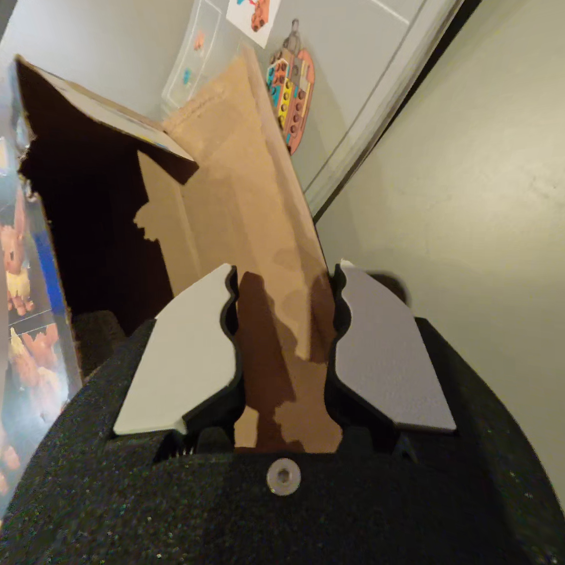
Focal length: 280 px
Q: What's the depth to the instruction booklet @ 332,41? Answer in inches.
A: Its depth is about 4.9in.
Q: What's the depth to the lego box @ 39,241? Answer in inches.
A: Its depth is about 4.7in.
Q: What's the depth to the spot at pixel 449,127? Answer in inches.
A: Its depth is about 4.8in.
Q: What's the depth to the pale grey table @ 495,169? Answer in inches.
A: Its depth is about 4.6in.
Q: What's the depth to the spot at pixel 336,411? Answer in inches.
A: Its depth is about 3.0in.
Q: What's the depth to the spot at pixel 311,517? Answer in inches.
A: Its depth is about 1.7in.
